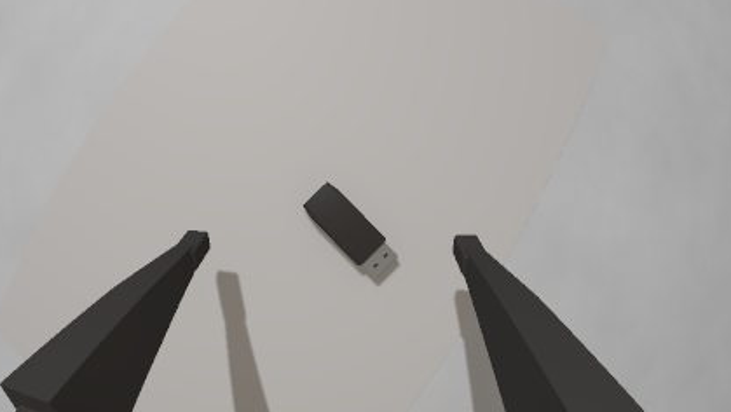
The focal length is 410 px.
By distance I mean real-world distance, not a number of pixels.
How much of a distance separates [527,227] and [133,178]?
193mm

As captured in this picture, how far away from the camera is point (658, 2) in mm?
218

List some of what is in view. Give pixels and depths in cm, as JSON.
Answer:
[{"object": "plug", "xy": [349, 229], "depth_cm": 17.3}]

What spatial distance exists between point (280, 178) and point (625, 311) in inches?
8.10

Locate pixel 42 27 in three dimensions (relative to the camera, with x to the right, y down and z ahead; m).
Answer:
(-0.186, -0.099, 0.163)

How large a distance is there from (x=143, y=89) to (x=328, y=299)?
5.25 inches

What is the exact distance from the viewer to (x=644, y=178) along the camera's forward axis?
0.205 m

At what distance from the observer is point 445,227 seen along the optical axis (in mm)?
186

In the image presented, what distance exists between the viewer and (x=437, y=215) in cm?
18.6

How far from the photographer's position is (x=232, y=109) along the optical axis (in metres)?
0.176

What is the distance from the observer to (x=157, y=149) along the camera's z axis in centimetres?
17.1

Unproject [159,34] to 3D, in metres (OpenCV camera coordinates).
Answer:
(-0.104, -0.085, 0.173)

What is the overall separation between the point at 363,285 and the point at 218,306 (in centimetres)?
6.6

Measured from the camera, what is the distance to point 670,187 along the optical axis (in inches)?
8.19

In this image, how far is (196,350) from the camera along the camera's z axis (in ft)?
0.552
